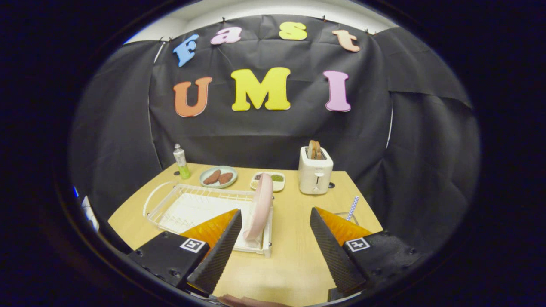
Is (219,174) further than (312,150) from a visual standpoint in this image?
Yes

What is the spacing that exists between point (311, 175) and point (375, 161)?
63.4 cm

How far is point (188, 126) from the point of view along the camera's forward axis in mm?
777

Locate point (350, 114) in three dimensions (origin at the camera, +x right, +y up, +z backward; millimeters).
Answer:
(454, 268, -699)

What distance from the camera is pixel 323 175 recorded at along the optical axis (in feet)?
1.636

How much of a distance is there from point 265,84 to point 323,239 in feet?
2.569

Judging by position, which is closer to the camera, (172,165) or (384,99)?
(384,99)

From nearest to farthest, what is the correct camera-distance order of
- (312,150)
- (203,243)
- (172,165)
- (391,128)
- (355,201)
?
(203,243) → (355,201) → (312,150) → (391,128) → (172,165)

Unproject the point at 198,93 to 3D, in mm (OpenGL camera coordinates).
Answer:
(-465, 432, -696)

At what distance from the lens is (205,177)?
26.09 inches

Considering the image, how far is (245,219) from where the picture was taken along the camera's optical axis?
0.391 metres

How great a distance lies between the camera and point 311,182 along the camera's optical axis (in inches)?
20.59

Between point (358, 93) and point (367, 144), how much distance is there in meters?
0.379

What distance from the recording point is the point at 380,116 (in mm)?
669

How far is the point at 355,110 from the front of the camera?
2.249ft

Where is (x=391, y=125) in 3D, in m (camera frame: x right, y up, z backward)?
(0.811, 0.229, -0.672)

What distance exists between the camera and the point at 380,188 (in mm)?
739

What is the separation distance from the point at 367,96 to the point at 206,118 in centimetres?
101.3

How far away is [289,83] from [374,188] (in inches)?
40.24

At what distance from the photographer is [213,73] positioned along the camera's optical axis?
2.116 ft

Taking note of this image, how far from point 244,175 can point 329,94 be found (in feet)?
2.268

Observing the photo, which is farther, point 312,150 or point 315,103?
point 315,103

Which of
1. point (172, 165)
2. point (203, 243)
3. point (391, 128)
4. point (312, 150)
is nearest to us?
point (203, 243)
